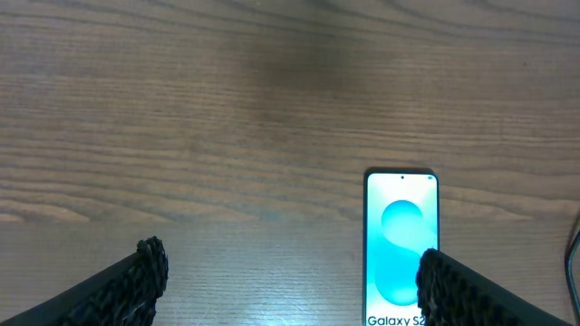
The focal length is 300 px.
What's the distance to point (65, 90) from the camera position?
28.7cm.
how far away is the phone at (401, 244) from point (410, 92)
15.7cm.
Could you estimate how far the phone at (401, 244) is from the camera?
28.7cm.
Could you estimate how much farther point (410, 92) is from the camera than point (474, 297)?
24.1cm.
How far away from the viewer does point (174, 133) sit?
29.0cm.
For this image, determine the depth of point (271, 311).
28.2cm.
Depth estimate for point (104, 224), please.
27.8cm.
Please estimate how far point (65, 90) lies from point (474, 297).
35.9cm.
